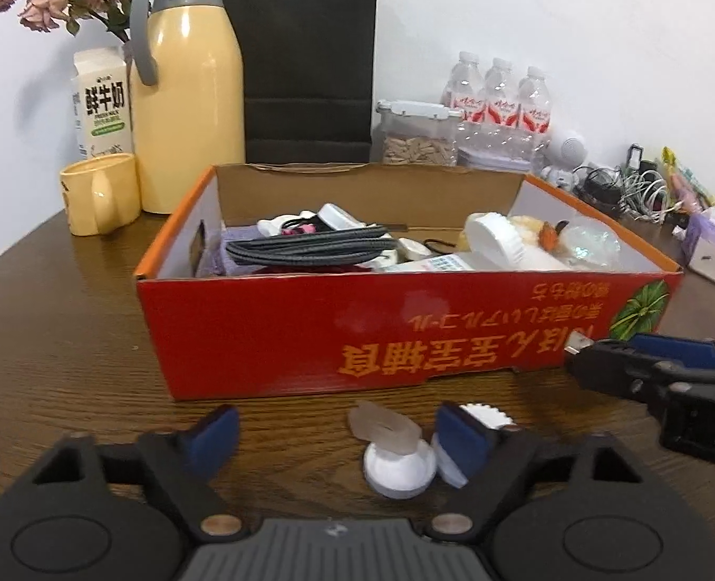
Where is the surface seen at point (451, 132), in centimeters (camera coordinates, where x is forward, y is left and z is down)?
(51.3, -13.3, -22.3)

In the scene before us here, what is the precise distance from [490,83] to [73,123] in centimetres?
77.2

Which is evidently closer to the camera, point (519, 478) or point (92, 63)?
point (519, 478)

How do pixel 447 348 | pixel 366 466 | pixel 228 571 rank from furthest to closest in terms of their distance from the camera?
pixel 447 348
pixel 366 466
pixel 228 571

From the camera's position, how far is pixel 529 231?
0.895 ft

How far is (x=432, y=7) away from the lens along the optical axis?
530 mm

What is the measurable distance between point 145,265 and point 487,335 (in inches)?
6.54

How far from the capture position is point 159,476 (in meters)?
0.069

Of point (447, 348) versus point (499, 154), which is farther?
point (499, 154)

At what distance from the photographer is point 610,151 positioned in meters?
0.664

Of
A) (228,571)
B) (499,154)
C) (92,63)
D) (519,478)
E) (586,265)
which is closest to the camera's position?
(228,571)

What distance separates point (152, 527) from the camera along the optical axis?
2.00 inches

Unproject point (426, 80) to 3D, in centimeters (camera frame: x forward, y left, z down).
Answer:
(59.9, -12.1, -36.0)

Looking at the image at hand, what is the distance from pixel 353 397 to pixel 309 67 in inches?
18.48

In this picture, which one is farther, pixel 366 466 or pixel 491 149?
pixel 491 149

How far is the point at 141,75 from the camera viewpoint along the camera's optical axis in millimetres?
323

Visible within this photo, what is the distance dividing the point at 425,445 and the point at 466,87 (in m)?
0.609

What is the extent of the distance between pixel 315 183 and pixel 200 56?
0.664 ft

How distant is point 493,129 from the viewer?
59.3cm

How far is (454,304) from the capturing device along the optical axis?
17.6 cm

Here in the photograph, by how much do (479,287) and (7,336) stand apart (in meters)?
0.324

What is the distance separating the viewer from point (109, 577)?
3.7 cm

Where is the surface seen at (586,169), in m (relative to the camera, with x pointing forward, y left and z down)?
(0.643, -0.442, -0.238)
